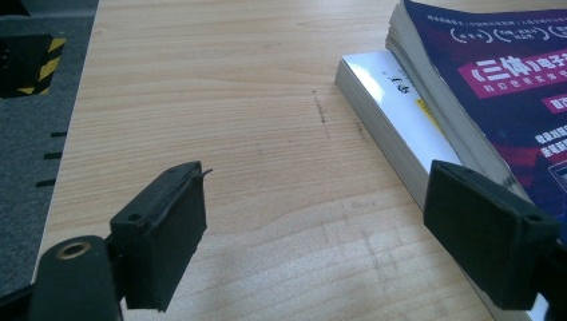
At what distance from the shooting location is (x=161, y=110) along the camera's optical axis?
0.18 meters

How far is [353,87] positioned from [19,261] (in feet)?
2.79

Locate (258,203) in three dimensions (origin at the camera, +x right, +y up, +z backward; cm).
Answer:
(-1.3, -2.2, -14.8)

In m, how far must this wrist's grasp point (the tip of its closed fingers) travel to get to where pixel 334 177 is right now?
0.05

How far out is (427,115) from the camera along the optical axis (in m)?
0.16

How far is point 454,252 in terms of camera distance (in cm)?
8.5

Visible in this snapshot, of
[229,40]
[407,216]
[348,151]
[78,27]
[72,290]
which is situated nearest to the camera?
[72,290]

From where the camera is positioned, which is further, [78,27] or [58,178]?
[78,27]

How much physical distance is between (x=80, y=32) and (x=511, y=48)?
1.41 metres

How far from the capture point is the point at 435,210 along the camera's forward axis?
0.304ft

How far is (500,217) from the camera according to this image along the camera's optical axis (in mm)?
68

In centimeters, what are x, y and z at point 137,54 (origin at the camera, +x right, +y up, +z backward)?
(-10.6, 7.7, -20.8)

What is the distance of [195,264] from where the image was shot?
0.13 metres

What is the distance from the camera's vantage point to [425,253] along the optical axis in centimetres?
13.8

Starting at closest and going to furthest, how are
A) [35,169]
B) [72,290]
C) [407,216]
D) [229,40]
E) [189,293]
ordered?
[72,290]
[189,293]
[407,216]
[229,40]
[35,169]

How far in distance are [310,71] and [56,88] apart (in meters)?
1.09

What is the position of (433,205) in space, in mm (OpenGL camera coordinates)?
(48, -14, -93)

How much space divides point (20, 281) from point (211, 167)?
766 mm

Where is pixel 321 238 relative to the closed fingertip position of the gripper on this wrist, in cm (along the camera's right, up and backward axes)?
(0.9, -3.0, -2.6)

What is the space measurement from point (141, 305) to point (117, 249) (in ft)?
0.05

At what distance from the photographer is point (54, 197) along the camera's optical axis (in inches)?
5.63

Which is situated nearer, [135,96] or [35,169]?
[135,96]

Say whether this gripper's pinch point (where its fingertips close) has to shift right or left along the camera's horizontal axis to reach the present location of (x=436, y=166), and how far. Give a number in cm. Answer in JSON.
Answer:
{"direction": "right", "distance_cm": 3.8}

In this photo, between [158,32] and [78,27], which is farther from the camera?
[78,27]

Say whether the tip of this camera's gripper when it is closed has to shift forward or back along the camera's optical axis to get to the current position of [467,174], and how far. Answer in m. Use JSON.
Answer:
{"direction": "back", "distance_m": 0.029}

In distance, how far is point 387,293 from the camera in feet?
0.42
